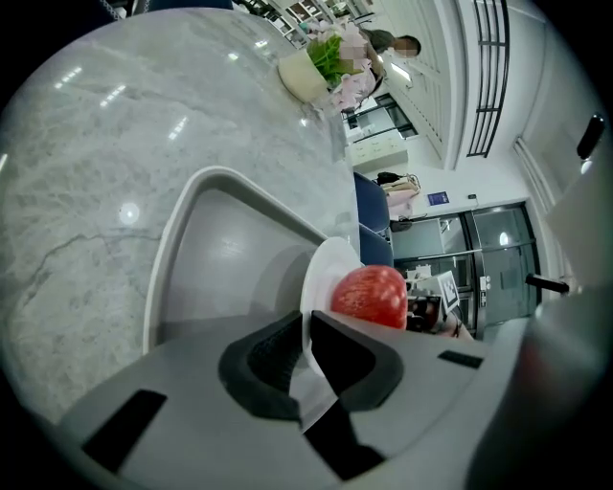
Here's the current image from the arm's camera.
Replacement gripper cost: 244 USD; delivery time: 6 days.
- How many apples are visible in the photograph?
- There is one apple visible in the photograph.
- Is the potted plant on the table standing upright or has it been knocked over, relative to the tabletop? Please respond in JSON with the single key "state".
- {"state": "upright"}
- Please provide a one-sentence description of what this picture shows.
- A wide-angle view from a gripper shows a red apple on a white dish beside a grey tray on a marble-patterned table, with a potted plant and an indoor room in the background.
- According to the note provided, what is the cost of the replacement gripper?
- The replacement gripper costs 244 USD.
- Work out how far the tray seen at (221, 239) is from the camera's viewpoint. Use a full sentence.
- From the lens, the tray seen at (221, 239) is about 4.0 inches away.
